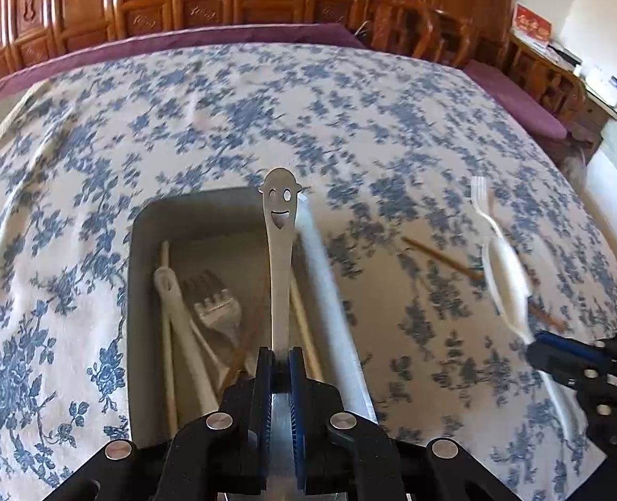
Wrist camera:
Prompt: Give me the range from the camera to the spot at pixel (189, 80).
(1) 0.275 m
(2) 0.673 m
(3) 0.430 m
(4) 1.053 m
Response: 3

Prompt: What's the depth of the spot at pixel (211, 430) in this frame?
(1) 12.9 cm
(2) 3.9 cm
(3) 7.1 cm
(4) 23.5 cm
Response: 3

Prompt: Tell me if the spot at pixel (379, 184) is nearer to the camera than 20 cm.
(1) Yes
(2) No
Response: 2

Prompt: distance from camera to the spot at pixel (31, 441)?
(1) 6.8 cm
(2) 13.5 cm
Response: 2

